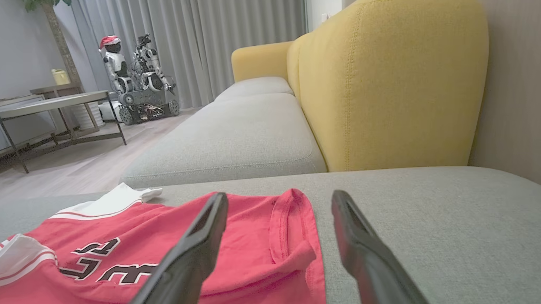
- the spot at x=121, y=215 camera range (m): 0.4
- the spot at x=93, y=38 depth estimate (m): 3.5
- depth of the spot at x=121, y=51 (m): 3.5
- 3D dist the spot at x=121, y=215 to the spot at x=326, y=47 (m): 0.6
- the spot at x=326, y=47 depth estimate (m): 0.7
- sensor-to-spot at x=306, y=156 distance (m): 0.7
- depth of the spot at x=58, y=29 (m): 3.0
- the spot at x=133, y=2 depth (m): 3.4
